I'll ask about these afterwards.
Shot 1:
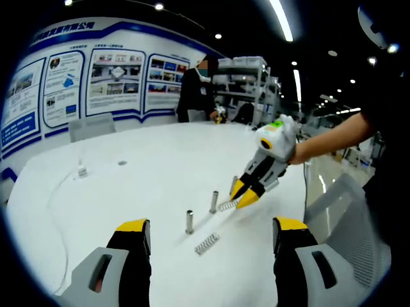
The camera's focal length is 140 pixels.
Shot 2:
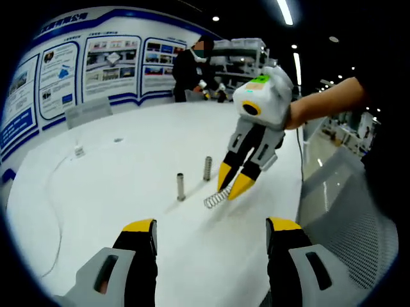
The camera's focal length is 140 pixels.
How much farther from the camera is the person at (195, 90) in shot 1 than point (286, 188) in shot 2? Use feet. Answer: 3.7
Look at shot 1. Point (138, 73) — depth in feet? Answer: 5.5
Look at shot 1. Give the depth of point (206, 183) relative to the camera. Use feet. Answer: 1.3
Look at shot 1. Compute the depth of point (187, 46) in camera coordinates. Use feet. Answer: 6.8
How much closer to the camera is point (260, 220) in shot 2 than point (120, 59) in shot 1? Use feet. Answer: 3.6
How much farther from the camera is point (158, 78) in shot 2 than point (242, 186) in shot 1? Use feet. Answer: 5.7
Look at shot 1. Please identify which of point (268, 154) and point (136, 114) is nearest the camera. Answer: point (268, 154)
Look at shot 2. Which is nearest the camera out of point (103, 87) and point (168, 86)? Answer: point (103, 87)
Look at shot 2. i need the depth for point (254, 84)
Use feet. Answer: 0.5
